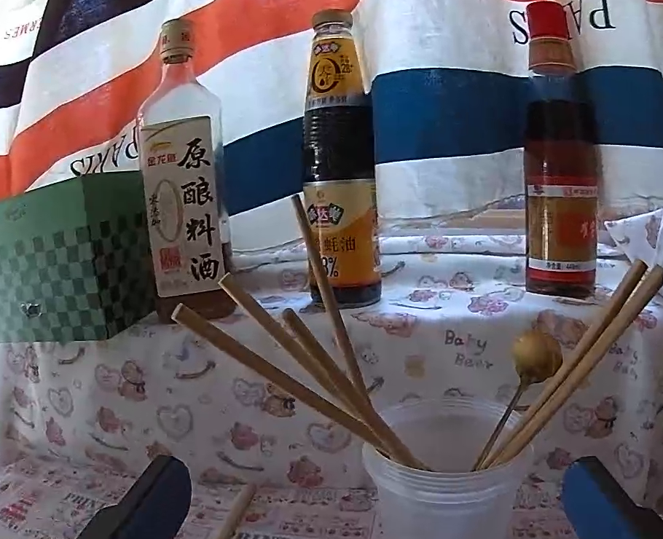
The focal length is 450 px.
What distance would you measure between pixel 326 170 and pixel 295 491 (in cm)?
26.2

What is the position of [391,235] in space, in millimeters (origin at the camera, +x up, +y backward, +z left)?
(34, -443, -59)

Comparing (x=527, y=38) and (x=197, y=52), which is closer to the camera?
(x=527, y=38)

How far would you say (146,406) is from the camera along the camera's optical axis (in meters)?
0.352

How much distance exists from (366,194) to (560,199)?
0.152 metres

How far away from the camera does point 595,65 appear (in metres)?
0.285

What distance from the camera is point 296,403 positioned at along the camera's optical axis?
1.096 feet

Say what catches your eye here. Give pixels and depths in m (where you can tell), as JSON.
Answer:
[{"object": "clear plastic cup", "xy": [444, 531]}, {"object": "spoon", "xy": [535, 356], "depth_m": 0.211}]

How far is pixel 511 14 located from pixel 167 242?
35.3 cm

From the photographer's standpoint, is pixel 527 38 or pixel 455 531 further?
pixel 527 38

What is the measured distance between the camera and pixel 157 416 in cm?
35.1

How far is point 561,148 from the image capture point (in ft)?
1.032

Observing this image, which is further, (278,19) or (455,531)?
(278,19)

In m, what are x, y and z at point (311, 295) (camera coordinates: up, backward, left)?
(-0.021, -0.370, 0.017)

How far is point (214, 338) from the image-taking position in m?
0.173

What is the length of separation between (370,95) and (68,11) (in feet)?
1.061

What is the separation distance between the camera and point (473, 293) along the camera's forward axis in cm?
36.4

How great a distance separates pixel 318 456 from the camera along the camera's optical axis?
340mm
